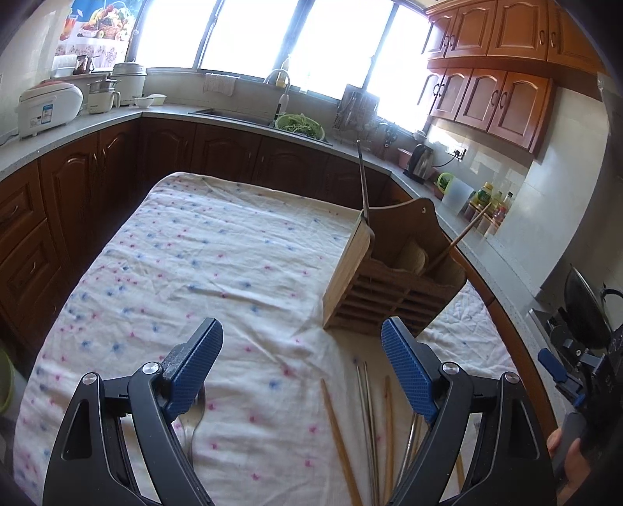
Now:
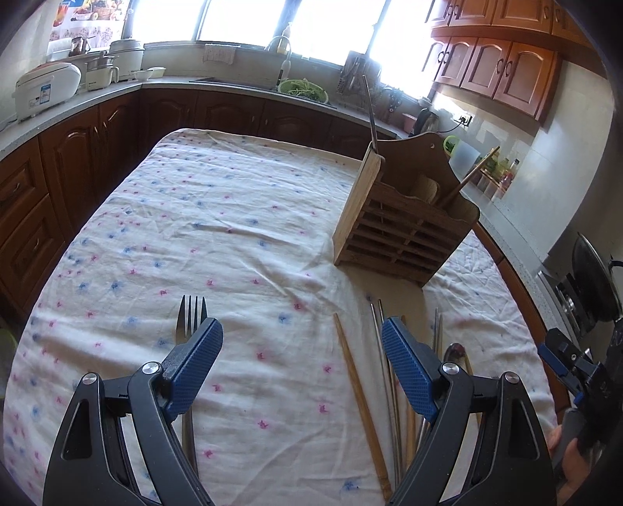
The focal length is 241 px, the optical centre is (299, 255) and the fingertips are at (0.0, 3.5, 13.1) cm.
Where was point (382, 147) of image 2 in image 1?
[373, 215]
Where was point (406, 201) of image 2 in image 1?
[394, 275]
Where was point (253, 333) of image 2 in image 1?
[246, 399]
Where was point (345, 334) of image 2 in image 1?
[330, 398]
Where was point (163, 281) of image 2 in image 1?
[161, 346]
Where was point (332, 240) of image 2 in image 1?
[322, 302]
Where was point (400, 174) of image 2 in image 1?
[392, 237]
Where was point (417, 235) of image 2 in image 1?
[404, 302]
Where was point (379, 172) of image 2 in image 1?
[369, 248]
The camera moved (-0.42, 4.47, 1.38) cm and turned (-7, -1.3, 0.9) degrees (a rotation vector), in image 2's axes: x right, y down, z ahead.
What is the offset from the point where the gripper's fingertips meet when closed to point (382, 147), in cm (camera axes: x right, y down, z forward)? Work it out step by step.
Same point in image 1: (373, 215)
Lens distortion: too large to triangulate
Estimated depth ~ 24.8 cm
Right of the camera ~ 9.6 cm
Down from the camera ~ -12.5 cm
From the fingertips = (right, down, depth) - fingertips = (9.6, -12.5, 24.8) - (0.0, 3.5, 13.1) = (9.6, -16.0, 11.7) cm
Is that point where the fingertips would close? no
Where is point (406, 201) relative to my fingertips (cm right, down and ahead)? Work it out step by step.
Same point in image 1: (394, 275)
Lens distortion: too large to triangulate
Estimated depth ~ 22.6 cm
Right of the camera ~ 11.0 cm
Down from the camera ~ -5.5 cm
From the fingertips = (right, down, depth) - fingertips = (11.0, -5.5, 22.6) - (0.0, 3.5, 13.1) = (11.0, -9.0, 9.5) cm
Is that point where the fingertips would close? no
